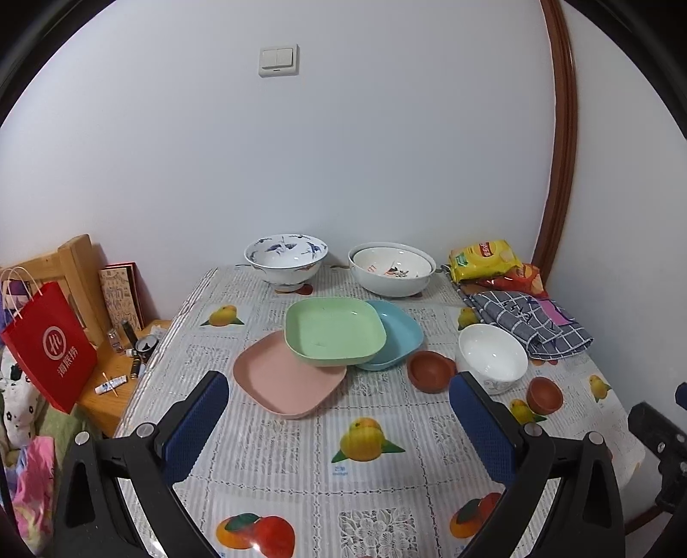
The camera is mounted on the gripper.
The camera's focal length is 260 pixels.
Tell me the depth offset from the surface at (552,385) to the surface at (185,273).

Around 14 in deeper.

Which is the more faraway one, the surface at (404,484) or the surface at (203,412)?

I'd go with the surface at (404,484).

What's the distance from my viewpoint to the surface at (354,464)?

Its depth is about 10 in.

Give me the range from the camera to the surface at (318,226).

Depth: 25 in.

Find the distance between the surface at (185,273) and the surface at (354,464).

~26 in

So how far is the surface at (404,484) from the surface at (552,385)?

Estimated: 12 in.

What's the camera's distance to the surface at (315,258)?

Roughly 24 in from the viewpoint.

